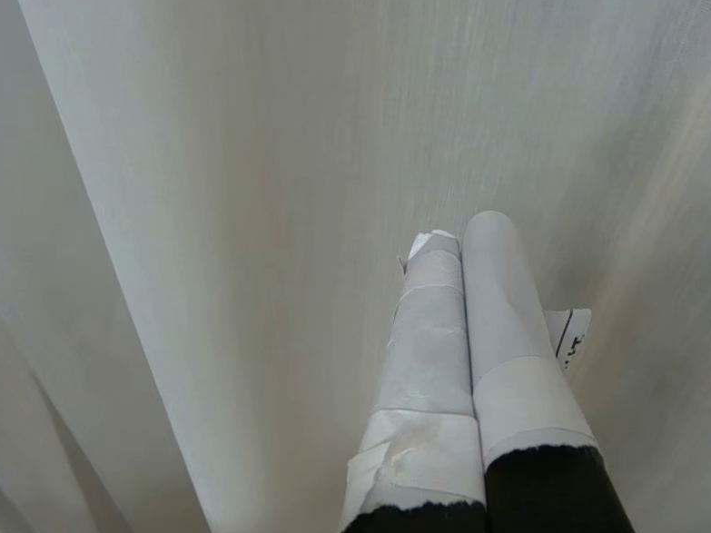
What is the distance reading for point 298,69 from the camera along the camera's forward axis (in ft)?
0.656

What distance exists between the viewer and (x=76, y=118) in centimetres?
22.2

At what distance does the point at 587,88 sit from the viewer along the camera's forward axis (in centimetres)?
19.9

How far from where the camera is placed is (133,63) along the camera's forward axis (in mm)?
206

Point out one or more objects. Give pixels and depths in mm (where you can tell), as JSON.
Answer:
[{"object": "curtains", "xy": [148, 181], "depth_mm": 235}, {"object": "small printed label", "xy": [573, 335]}]

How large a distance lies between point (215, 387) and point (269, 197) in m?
0.117

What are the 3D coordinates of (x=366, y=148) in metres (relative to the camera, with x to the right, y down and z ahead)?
(0.005, -0.044, 0.220)

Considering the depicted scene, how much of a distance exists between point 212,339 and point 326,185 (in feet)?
0.330

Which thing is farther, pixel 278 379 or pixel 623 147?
pixel 278 379

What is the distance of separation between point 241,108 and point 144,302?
0.363ft

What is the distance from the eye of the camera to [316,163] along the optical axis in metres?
0.225

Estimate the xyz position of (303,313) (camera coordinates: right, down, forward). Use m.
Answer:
(-0.023, 0.022, 0.275)

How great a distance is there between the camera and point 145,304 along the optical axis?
0.276 m

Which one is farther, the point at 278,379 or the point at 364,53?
the point at 278,379

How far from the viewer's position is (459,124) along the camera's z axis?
21.1 cm

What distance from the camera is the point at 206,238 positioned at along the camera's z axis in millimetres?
249

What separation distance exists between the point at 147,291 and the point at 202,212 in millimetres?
53
